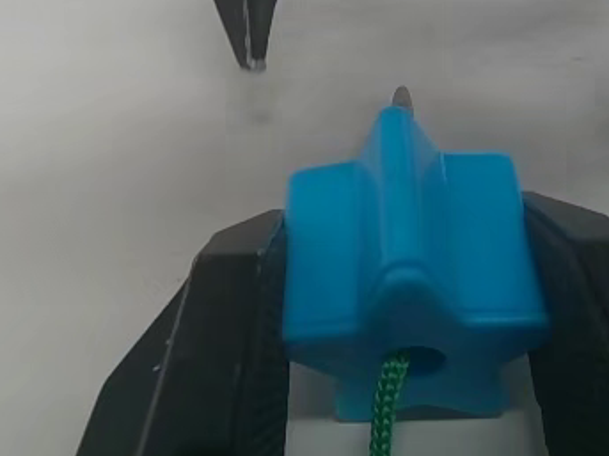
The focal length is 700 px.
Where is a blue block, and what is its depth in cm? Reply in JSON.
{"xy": [407, 242], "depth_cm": 7.3}
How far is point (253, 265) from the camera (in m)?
0.075
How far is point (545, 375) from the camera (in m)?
0.081
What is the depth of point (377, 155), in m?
0.086
